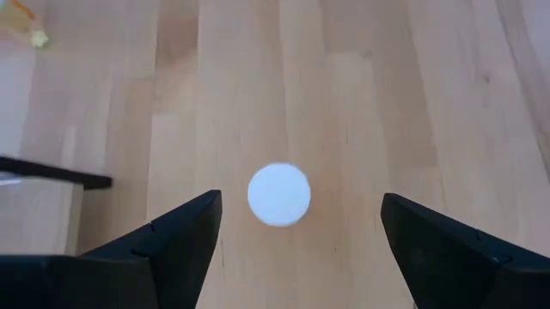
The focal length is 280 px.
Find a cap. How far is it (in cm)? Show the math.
Position in the image: (279, 193)
Edge pixels: (279, 162), (279, 226)
Size in pixels = 226 − 162 = 64 px
Actual size ≈ 4.5 cm
Depth = focal length × actual size ÷ size in pixels = 280 × 4.5 ÷ 64 = 19.7 cm
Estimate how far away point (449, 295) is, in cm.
7.0
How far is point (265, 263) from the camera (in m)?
0.251
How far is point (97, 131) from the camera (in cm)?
29.2
